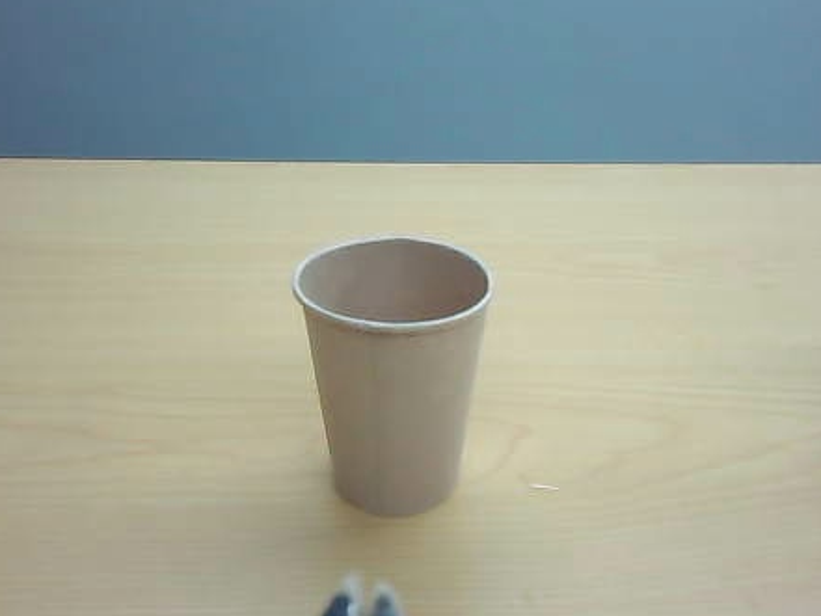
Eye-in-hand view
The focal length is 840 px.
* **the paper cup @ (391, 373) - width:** 6.1 centimeters
